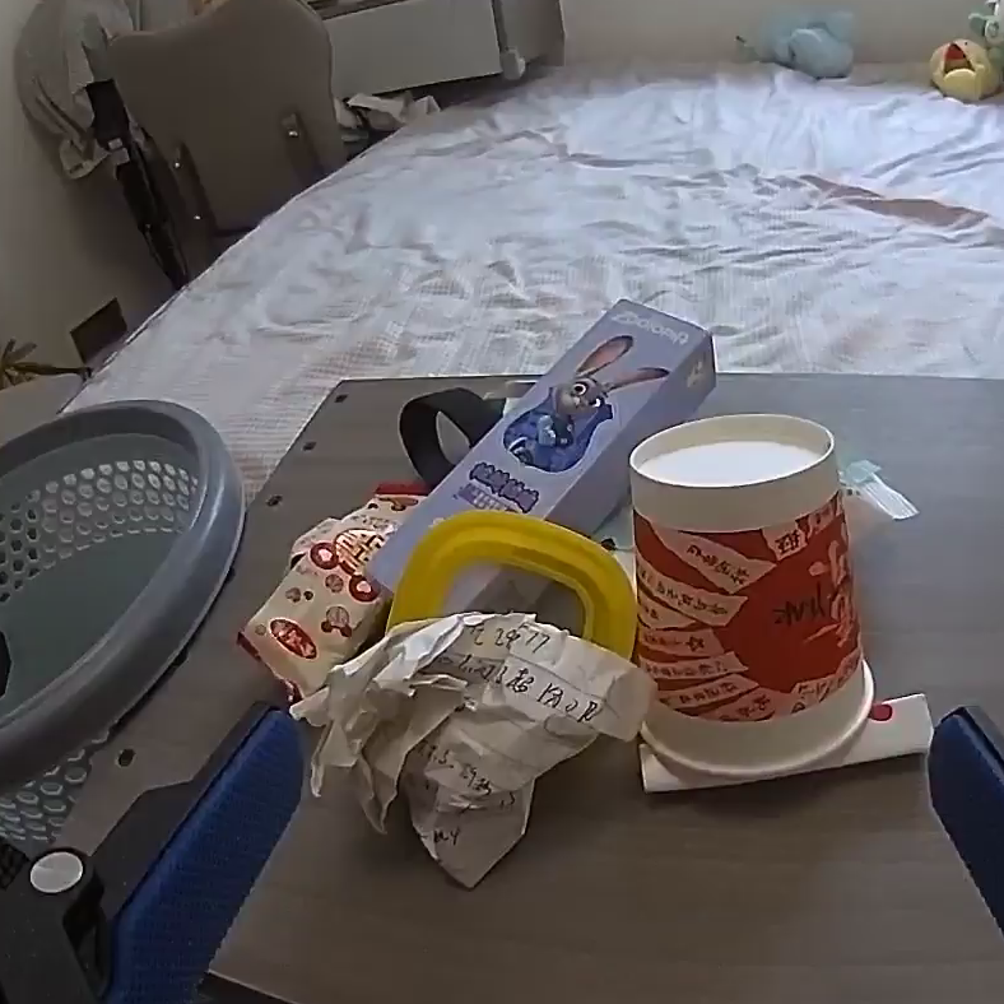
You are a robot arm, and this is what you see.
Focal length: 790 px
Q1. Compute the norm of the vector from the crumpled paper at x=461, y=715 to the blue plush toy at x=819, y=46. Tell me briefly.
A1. ~1563 millimeters

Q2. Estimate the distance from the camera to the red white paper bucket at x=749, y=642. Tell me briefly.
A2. 187 millimeters, roughly.

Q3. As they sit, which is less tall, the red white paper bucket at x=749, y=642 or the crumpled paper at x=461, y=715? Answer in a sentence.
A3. It's the crumpled paper.

